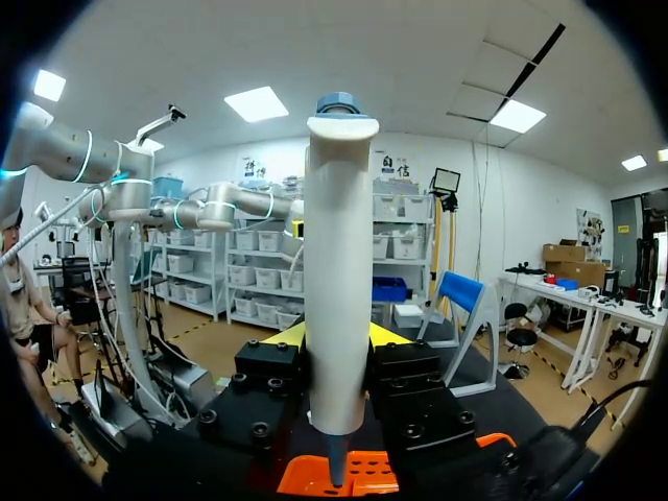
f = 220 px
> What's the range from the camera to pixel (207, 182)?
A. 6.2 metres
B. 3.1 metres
B
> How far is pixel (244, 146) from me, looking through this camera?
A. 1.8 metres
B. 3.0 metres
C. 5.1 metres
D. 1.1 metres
B
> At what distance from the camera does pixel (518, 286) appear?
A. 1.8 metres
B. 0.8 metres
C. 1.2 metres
A
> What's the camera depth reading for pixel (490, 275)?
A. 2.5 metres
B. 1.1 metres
A
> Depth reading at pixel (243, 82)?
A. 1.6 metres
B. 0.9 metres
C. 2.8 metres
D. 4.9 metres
A
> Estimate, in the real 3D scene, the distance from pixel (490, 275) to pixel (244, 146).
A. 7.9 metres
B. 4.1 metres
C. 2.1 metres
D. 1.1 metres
B
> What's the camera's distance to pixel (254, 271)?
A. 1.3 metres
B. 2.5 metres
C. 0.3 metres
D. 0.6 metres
B
